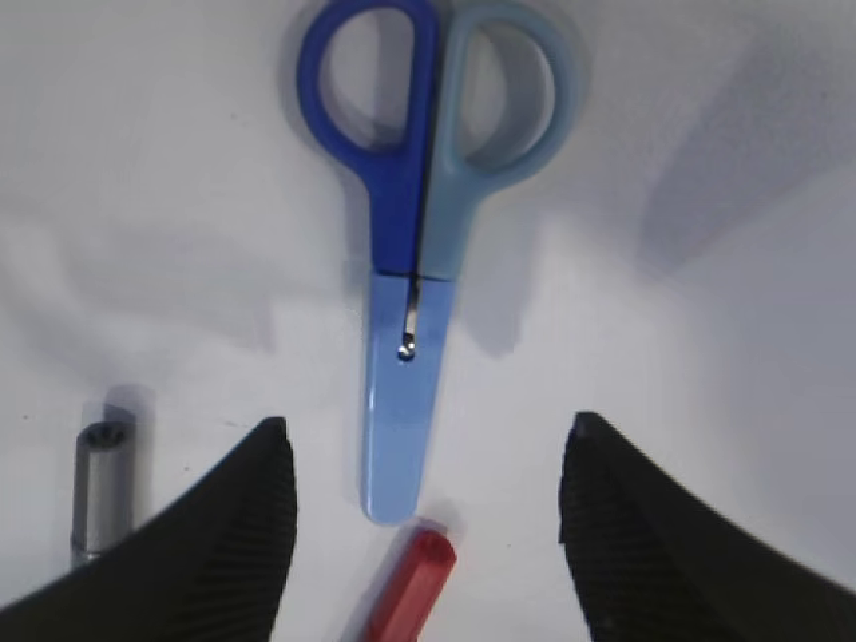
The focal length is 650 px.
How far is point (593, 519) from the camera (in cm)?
10.1
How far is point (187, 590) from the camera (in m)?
0.069
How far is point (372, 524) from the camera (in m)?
0.173
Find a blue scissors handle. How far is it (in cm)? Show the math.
Position in the image: (391, 173)
Endpoints: (310, 129), (429, 138)
Size in the image = √((429 − 310)² + (138 − 129)²) = 119 px
Real size ≈ 2.4 cm
Depth = focal length × real size / size in the image = 650 × 2.4 / 119 = 13.1 cm
